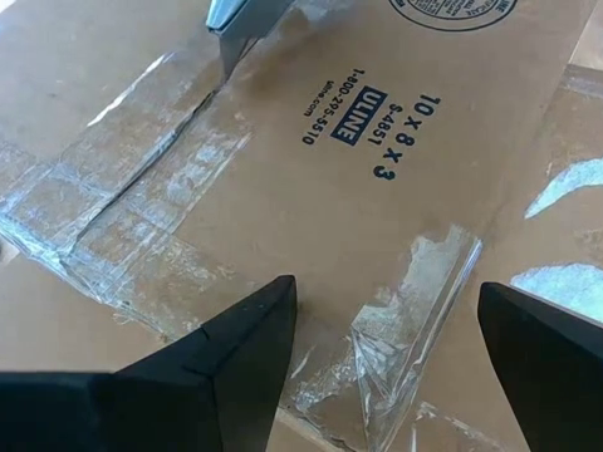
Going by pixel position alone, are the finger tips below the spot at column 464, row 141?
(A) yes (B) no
A

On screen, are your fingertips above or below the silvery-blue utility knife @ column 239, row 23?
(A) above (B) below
B

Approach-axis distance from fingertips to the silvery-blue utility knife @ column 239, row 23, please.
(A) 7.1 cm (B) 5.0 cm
B

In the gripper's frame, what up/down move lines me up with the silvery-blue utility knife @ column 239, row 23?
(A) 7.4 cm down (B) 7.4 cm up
B

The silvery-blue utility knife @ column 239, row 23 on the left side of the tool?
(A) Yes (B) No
A

